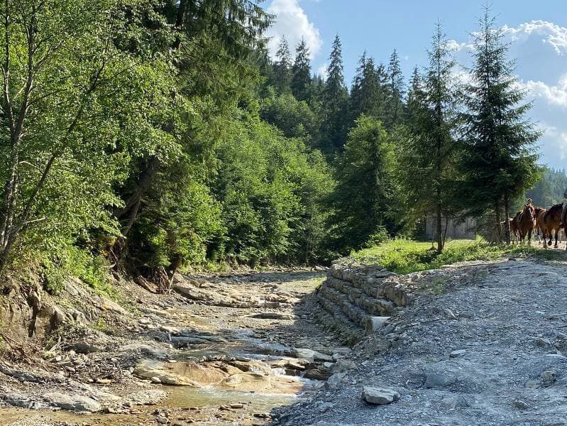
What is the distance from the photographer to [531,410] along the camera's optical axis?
20.5 ft

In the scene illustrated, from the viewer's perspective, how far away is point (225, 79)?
67.4 ft

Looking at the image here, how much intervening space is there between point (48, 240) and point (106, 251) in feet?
28.2

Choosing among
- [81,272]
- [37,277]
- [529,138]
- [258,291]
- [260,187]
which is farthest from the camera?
[260,187]

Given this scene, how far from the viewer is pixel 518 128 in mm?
20701

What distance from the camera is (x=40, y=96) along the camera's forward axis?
11611 millimetres

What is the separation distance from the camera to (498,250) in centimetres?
1876

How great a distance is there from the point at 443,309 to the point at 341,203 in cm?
3479

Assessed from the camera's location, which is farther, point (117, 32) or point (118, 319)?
point (118, 319)

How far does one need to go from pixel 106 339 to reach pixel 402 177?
53.8 feet

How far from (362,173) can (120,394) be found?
118 feet

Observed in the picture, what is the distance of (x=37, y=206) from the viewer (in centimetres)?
1143

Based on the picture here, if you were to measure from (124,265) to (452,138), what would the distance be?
15.3m

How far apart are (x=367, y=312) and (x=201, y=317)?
6951mm

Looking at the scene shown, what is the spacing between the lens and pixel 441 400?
6841 mm

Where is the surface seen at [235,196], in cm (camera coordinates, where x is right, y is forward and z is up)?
(-444, 4699, 152)

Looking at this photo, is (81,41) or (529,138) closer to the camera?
(81,41)

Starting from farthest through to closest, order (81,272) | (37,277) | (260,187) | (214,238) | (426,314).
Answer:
(260,187)
(214,238)
(81,272)
(37,277)
(426,314)

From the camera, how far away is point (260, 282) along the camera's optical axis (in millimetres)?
35609

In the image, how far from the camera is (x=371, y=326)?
42.8ft

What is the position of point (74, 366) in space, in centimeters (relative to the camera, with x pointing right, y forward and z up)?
(-499, 1191, -364)

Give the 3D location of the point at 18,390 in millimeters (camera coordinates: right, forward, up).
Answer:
(-5366, 10051, -3592)

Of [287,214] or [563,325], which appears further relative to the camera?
[287,214]
